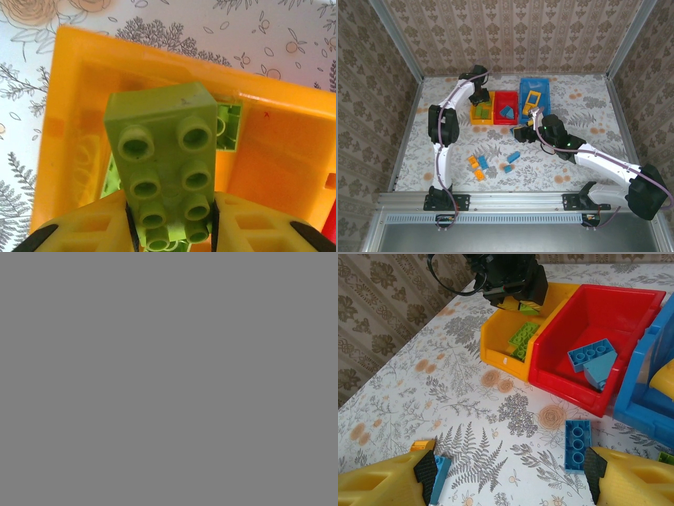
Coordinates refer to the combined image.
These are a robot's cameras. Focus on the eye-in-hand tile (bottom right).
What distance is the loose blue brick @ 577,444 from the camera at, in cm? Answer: Approx. 25.6 cm.
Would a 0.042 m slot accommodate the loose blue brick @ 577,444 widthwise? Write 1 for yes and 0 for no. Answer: 1
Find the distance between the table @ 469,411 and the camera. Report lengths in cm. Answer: Approx. 37.0 cm.
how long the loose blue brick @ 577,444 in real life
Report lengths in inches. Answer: Approx. 2.4 in.
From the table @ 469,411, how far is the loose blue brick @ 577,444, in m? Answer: Approx. 0.195 m.
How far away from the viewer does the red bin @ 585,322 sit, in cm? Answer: Approx. 36.4 cm.
